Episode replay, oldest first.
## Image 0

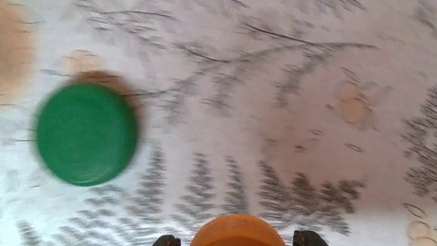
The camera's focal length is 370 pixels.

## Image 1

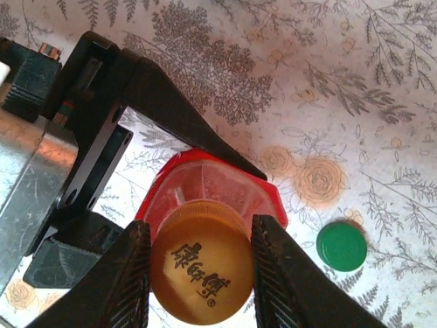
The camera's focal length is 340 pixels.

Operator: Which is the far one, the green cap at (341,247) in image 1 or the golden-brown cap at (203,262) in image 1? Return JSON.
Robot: {"answer": "green cap"}
